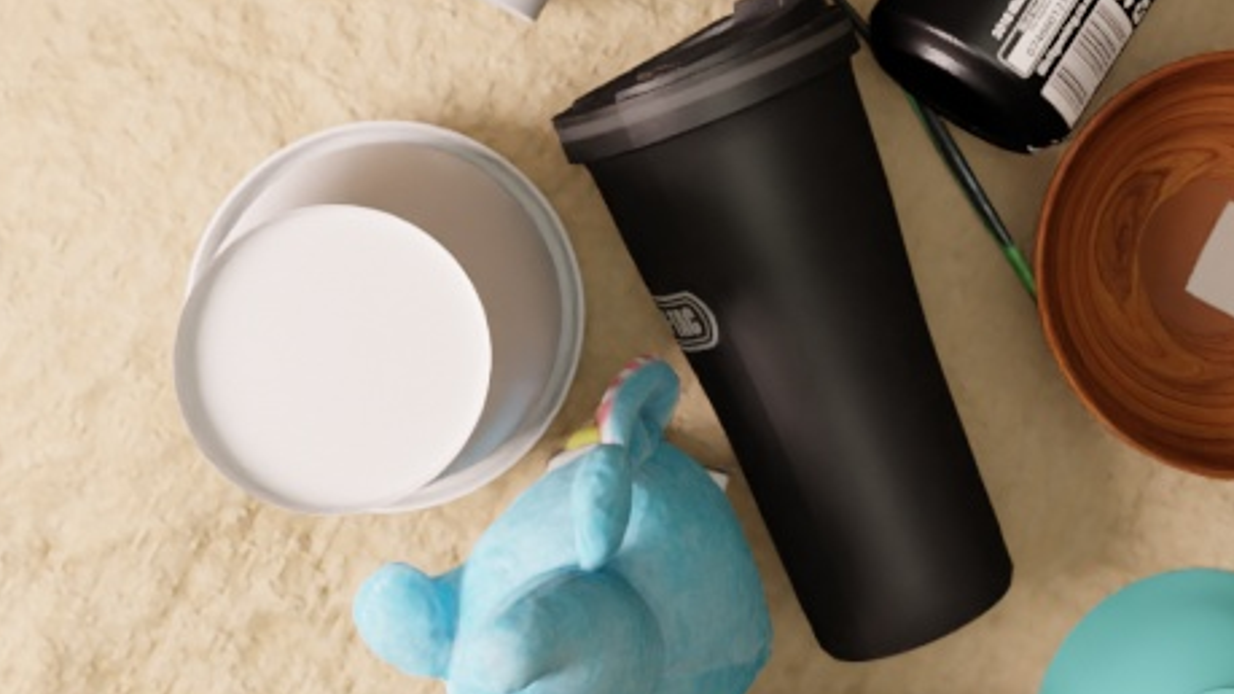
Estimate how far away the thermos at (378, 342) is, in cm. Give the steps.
Opposite edges: (176, 324), (585, 322)
Actual span across the line of sight ≈ 12.5 cm
Span in the image = sqrt((585 - 176)^2 + (324 - 322)^2) = 409 px
Focal length ≈ 2470 px
Depth = focal length * actual span / span in the image = 2470 * 12.5 / 409 = 75.5 cm
